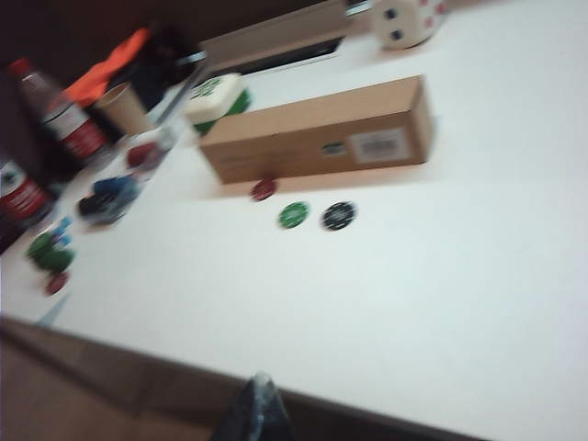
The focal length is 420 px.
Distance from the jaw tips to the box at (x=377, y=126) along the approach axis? 357 millimetres
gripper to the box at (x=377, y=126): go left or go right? Right
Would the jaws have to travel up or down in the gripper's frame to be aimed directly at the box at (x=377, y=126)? Down
